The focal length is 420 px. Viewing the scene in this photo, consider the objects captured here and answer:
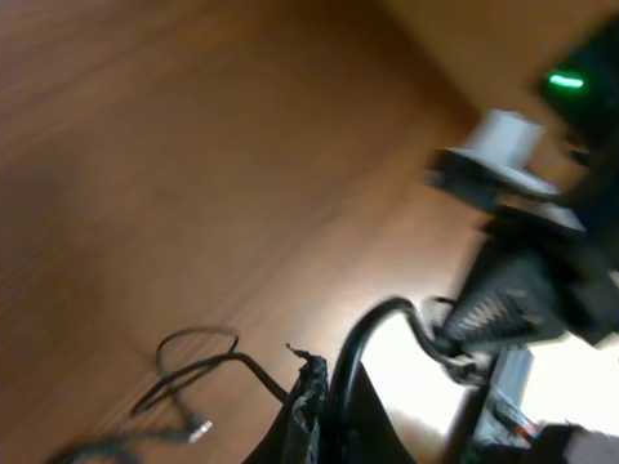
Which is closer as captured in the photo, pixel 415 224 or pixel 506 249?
pixel 506 249

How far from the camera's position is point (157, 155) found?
480 millimetres

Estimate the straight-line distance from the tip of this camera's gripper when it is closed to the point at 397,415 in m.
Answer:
0.468

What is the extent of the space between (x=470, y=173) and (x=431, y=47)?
65.0cm

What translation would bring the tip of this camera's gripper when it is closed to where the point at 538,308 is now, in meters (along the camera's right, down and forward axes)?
(0.123, 0.010, 0.133)

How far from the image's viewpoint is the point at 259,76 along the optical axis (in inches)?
22.74

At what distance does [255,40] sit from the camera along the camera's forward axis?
0.595m

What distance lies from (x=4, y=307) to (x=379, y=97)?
554 millimetres

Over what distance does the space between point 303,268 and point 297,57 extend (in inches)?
12.61

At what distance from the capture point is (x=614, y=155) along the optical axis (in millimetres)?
222

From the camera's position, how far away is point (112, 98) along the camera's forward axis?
47.9 centimetres

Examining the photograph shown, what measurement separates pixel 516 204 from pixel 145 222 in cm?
36.3

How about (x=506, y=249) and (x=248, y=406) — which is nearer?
(x=506, y=249)

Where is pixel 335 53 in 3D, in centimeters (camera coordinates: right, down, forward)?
(4.3, -28.2, 65.9)

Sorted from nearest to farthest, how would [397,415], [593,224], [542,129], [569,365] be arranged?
[593,224] < [397,415] < [569,365] < [542,129]

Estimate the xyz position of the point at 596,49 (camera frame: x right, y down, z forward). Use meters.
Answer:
(0.160, -0.102, 0.220)

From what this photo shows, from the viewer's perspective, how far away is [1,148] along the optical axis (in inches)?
16.38

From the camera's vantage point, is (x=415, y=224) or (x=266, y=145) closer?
(x=266, y=145)

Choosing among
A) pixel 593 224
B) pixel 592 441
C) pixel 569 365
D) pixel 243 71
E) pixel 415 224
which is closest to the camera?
pixel 593 224

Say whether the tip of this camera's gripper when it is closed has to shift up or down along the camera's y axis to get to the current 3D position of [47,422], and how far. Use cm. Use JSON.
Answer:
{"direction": "down", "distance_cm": 12.5}

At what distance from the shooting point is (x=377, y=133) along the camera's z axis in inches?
25.36

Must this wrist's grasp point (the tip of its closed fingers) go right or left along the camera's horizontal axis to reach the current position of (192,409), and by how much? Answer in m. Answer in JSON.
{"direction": "left", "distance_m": 0.119}

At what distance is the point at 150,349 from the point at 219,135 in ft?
0.847

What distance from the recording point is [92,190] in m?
0.439

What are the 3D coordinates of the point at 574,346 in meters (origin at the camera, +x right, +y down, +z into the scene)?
(0.468, 0.202, 0.700)

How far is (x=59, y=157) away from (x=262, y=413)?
33.0cm

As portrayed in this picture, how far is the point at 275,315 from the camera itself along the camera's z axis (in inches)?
18.89
